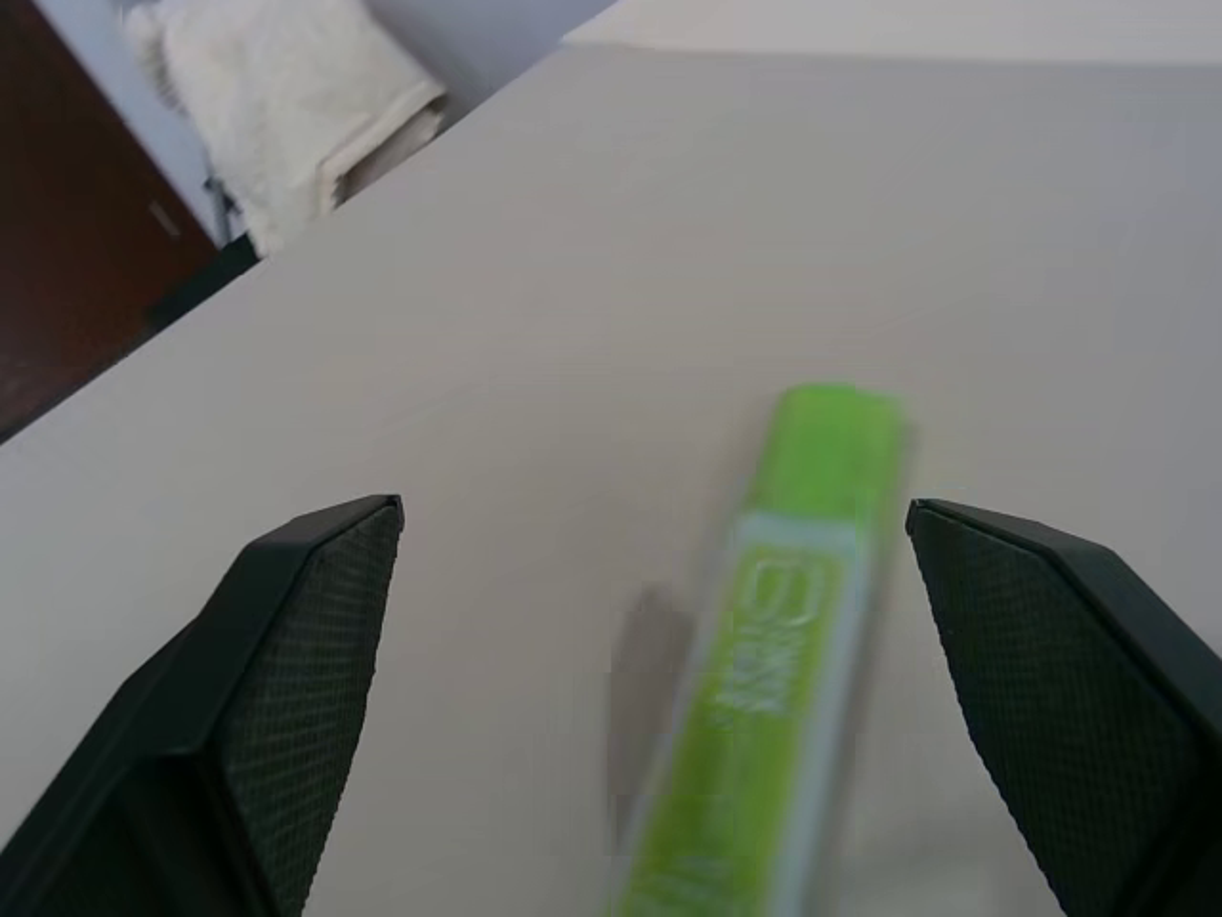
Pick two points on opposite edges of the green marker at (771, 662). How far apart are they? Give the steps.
Actual span ≈ 2.7 cm
Opposite edges: (695, 642), (850, 683)
Apparent span = √((850 - 695)² + (683 - 642)²) = 160 px
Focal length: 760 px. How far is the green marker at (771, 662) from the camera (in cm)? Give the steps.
Distance from the camera = focal length · actual span / apparent span = 760 · 2.7 / 160 = 12.8 cm
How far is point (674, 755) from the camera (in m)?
0.121
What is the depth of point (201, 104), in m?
0.920
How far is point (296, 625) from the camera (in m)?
0.068
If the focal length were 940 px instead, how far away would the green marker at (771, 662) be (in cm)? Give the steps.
Distance from the camera = focal length · actual span / apparent span = 940 · 2.7 / 160 = 15.9 cm
